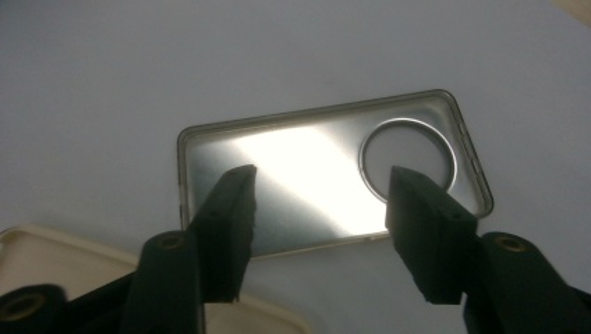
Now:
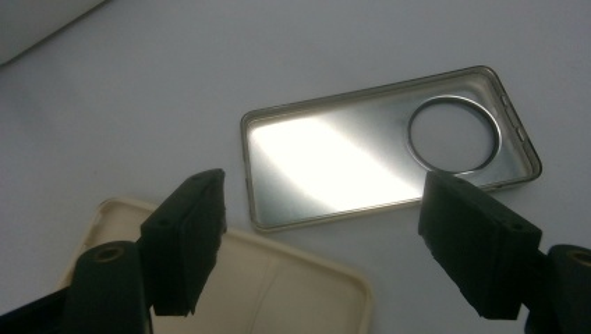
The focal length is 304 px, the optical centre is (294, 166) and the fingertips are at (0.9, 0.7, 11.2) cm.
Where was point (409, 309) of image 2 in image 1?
out of view
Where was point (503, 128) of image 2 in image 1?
[459, 157]
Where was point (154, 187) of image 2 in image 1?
[69, 214]
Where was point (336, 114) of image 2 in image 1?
[286, 134]
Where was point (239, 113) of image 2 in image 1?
[177, 128]
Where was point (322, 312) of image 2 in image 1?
out of view
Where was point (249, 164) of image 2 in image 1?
[186, 189]
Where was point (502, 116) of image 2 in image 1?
[458, 144]
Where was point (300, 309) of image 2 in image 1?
out of view
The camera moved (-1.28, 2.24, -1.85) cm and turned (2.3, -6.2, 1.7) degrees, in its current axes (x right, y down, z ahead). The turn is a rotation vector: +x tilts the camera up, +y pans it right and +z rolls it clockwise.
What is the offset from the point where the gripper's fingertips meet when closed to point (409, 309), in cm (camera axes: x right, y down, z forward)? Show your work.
In image 1: out of view, so can't triangulate
Depth ≈ 15.7 cm
Right of the camera = (x - centre x) * depth / focal length = (409 - 294) * 15.7 / 304 = 5.9 cm
Down from the camera = (y - centre y) * depth / focal length = (309 - 166) * 15.7 / 304 = 7.4 cm
From the fingertips = (right, down, depth) - fingertips = (5.9, 7.4, 15.7) - (0.9, 0.7, 11.2) = (5.0, 6.7, 4.5) cm
Between the fingers? no
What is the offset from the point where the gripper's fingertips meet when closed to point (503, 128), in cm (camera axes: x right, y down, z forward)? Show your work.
In image 1: (459, 157)
Lens distortion: small
Without the rotation = (459, 157) rotated by (-2.3, 6.2, -1.7) degrees = (504, 163)
Shift in y = 163 - 128 = 35 px
Pixels from centre = 163 - 166 = -3 px
Depth = (focal length * move down - pixels from centre * move ahead) / shift = (304 * 2.24 - (-3) * (-1.85)) / 35 = (680.96 - 5.55) / 35 = 675.41 / 35 = 19.3 cm
Right of the camera = (x - centre x) * depth / focal length = (503 - 294) * 19.3 / 304 = 13.3 cm
Down from the camera = (y - centre y) * depth / focal length = (128 - 166) * 19.3 / 304 = -2.4 cm
From the fingertips = (right, down, depth) - fingertips = (13.3, -2.4, 19.3) - (0.9, 0.7, 11.2) = (12.4, -3.1, 8.1) cm
Between the fingers? no
